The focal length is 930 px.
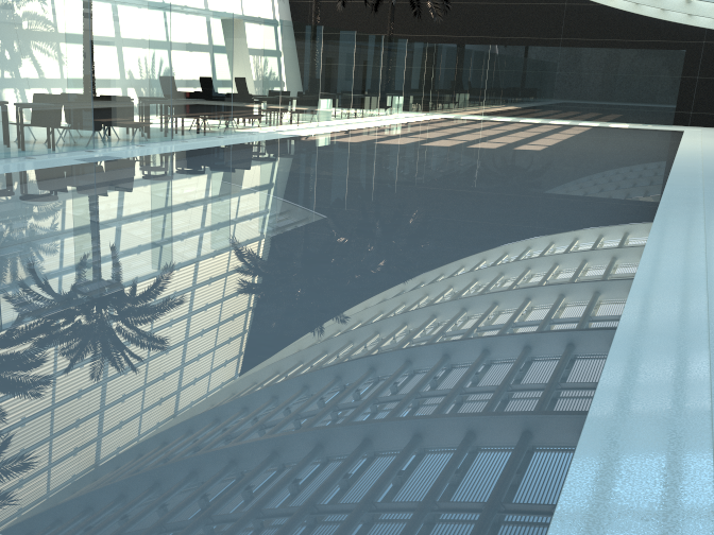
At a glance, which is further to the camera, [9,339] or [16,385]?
[9,339]

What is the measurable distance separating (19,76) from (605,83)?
2674cm

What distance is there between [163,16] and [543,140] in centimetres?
1133

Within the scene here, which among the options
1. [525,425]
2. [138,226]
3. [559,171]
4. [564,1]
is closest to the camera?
[525,425]

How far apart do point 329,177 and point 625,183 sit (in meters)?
4.92

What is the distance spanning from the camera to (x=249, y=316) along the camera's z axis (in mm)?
6091

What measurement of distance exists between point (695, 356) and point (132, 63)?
47.5ft

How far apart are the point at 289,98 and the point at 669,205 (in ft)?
46.3

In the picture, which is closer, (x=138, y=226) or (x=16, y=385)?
(x=16, y=385)

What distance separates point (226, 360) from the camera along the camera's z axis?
202 inches

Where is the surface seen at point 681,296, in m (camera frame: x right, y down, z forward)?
(2.47, 0.24, 7.34)

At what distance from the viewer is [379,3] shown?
1544 inches

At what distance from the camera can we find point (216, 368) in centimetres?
496

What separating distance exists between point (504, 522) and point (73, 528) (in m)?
1.56

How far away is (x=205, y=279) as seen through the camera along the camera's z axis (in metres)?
7.12

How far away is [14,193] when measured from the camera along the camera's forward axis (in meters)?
11.2

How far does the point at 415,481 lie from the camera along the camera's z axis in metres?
3.67

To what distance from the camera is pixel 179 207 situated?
10769 mm

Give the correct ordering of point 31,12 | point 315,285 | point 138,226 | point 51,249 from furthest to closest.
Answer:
1. point 31,12
2. point 138,226
3. point 51,249
4. point 315,285

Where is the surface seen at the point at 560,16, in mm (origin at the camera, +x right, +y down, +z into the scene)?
(7749, -9491, 38438)

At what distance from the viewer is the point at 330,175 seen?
14905mm

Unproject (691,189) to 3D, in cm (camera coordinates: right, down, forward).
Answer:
(514, -115, 1514)

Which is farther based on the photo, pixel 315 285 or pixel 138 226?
pixel 138 226
